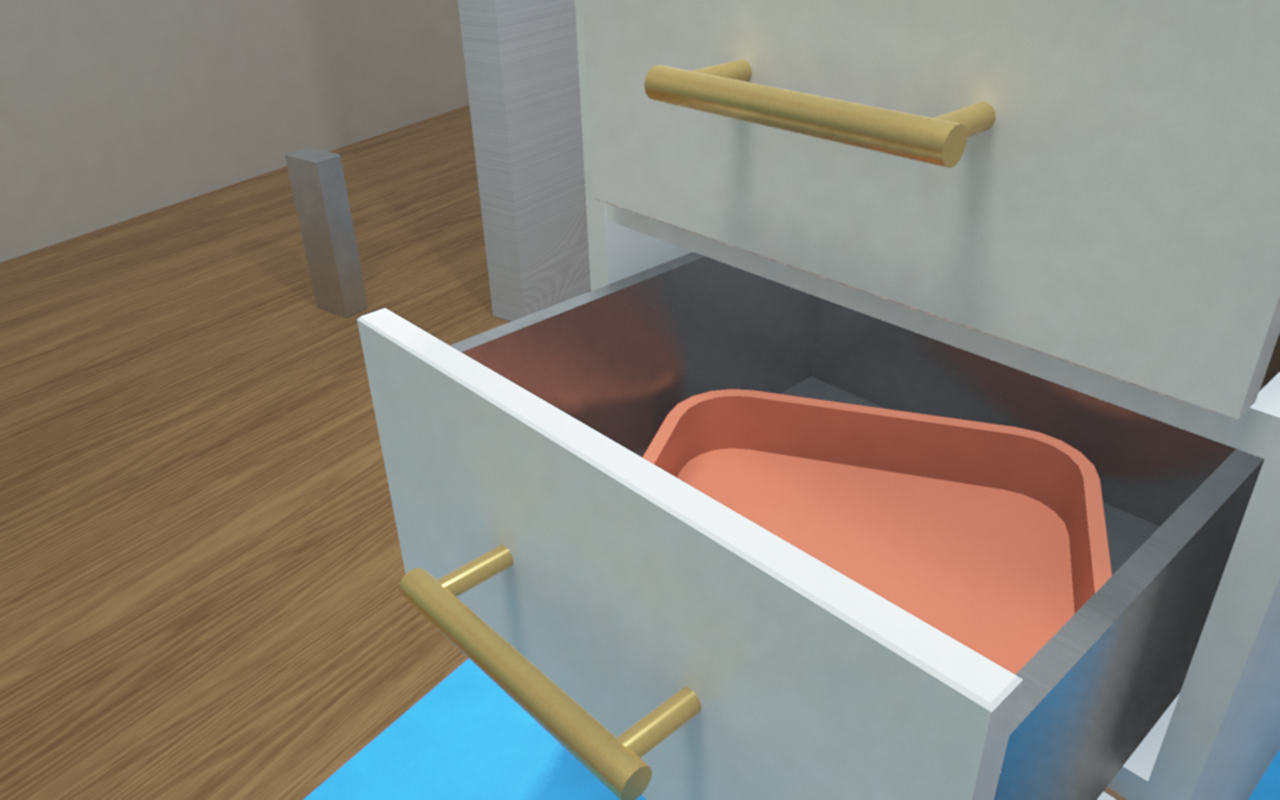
<question>How far away from the viewer does the spot at pixel column 57, row 254 sit? In cm, please. Answer in a sentence.</question>
<answer>I'd estimate 296.5 centimeters.</answer>
<question>what depth is the spot at pixel column 894, row 309 at
In cm, please. Tell me briefly.</question>
<answer>Somewhere near 32.6 centimeters.</answer>
<question>Which sits closer to the camera, the spot at pixel column 976, row 189 or the spot at pixel column 442, row 505, in this frame? Tell me briefly.</question>
<answer>the spot at pixel column 976, row 189</answer>
<question>Please report the distance between the lens and the spot at pixel column 987, row 629. In cm, please. Tell me briefly.</question>
<answer>Close to 37.2 centimeters.</answer>
<question>Can you tell me whether the spot at pixel column 493, row 715 or the spot at pixel column 733, row 501 is closer to the camera? Answer in a sentence.</question>
<answer>The spot at pixel column 733, row 501 is closest.</answer>
